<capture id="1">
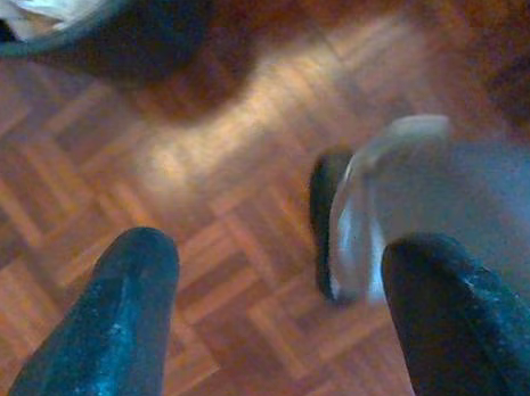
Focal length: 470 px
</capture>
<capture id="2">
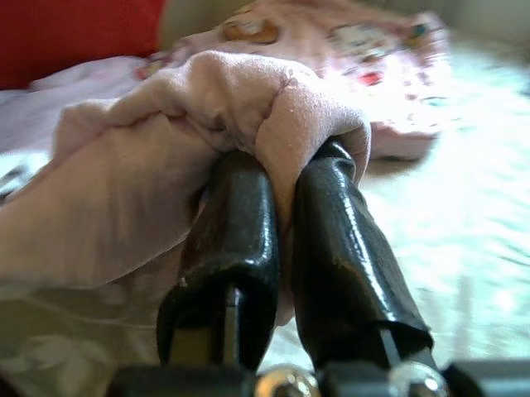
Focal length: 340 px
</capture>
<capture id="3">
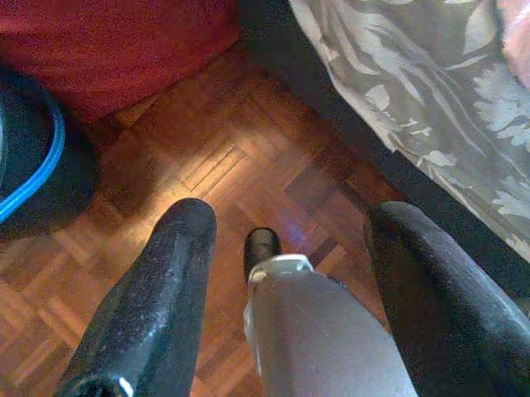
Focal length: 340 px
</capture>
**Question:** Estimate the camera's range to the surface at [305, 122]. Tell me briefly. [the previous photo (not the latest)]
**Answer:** Close to 7.1 cm.

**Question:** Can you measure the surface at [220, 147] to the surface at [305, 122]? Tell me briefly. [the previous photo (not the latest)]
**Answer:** I get 2.3 cm.

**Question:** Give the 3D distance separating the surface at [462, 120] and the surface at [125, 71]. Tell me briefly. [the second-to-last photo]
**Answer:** My estimate is 82.7 cm.

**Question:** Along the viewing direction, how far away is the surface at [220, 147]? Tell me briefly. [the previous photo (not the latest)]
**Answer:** The surface at [220, 147] sits about 8.3 cm away.

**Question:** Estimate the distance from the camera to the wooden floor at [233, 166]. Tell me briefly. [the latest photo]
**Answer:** The depth is 65.6 cm.

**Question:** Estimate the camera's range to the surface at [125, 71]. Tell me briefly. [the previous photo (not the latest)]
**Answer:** 60.4 cm from the camera.

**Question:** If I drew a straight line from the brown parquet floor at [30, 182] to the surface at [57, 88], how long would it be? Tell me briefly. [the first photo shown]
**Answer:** approx 13.8 cm

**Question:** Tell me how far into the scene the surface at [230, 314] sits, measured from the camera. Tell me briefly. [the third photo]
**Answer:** I'd estimate 64.0 cm.

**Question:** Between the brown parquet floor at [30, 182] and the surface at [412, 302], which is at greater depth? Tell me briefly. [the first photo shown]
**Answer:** I'd go with the brown parquet floor at [30, 182].

